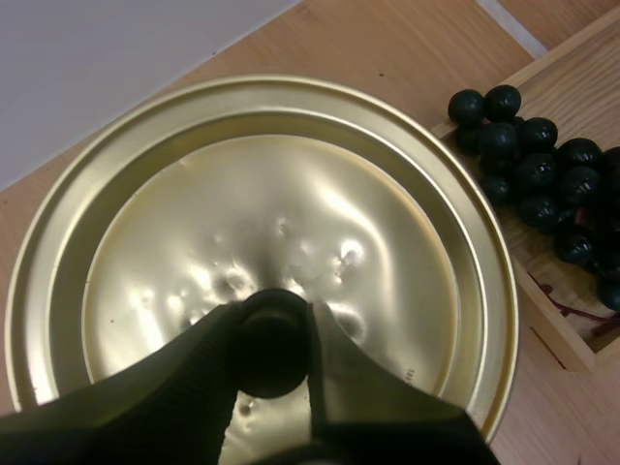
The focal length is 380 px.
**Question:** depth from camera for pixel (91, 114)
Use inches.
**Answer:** About 10.8 inches

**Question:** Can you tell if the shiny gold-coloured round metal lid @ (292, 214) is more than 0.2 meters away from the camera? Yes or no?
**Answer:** No

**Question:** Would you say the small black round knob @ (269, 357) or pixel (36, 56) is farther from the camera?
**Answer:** Pixel (36, 56)

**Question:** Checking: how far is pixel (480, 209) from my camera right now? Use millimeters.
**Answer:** About 148 millimeters

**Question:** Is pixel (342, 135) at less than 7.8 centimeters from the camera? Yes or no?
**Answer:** No

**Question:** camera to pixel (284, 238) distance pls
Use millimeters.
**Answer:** About 152 millimeters

